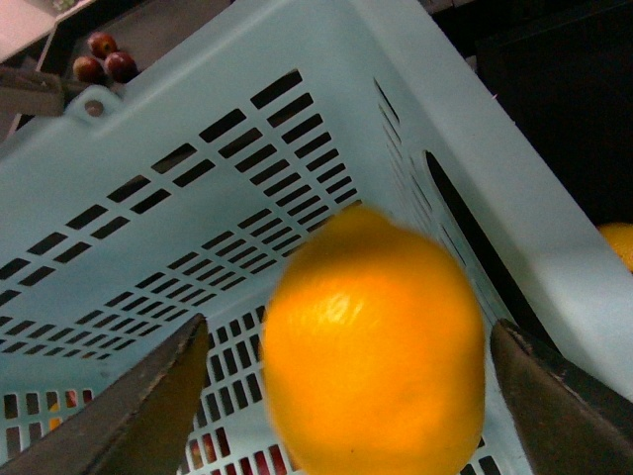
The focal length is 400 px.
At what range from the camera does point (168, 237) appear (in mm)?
247

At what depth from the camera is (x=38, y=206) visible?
19.3cm

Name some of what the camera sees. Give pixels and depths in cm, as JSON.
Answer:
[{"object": "lemon", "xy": [371, 346], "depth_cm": 9.4}, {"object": "basket", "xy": [148, 128], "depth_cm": 17.9}]

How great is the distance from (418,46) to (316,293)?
0.086m

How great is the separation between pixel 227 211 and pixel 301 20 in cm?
12.2

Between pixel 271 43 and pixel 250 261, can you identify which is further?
pixel 250 261

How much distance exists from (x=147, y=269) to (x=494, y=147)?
0.232m

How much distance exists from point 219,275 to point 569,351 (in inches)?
9.94

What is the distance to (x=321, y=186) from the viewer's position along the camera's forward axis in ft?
0.861

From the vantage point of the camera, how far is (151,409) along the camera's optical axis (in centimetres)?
7.2

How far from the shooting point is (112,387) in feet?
0.235

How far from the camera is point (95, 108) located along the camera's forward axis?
0.539 ft

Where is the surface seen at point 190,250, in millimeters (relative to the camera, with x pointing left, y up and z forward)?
(85, -6, 266)

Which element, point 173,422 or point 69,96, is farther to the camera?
point 69,96

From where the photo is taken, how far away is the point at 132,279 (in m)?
0.267

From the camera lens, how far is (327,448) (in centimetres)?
9.9

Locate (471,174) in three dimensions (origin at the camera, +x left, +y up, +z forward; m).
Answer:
(-0.041, 0.018, 0.104)

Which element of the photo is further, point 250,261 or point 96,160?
point 250,261
